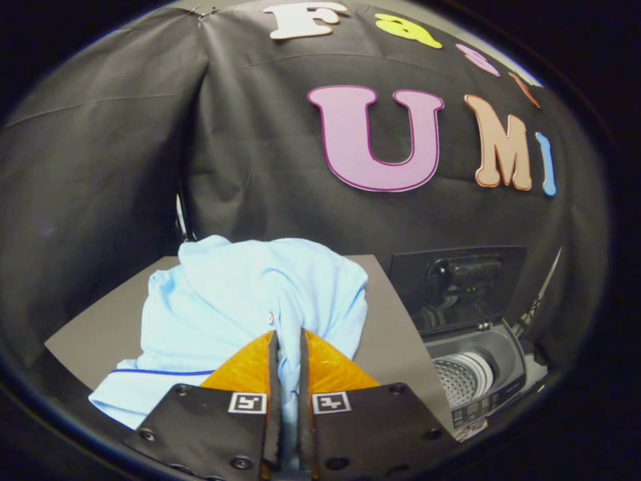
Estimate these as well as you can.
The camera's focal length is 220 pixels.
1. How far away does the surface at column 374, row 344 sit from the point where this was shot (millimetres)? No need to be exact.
Around 151 mm.
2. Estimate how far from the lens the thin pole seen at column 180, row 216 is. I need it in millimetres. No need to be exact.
It's about 436 mm away.
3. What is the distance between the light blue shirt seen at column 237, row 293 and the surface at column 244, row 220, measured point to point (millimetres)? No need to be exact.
Estimated: 375 mm.
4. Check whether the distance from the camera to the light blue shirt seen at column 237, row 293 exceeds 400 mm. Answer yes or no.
No
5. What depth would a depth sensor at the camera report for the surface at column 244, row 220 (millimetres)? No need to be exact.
Close to 506 mm.
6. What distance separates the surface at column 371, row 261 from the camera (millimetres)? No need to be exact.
323 mm or so.
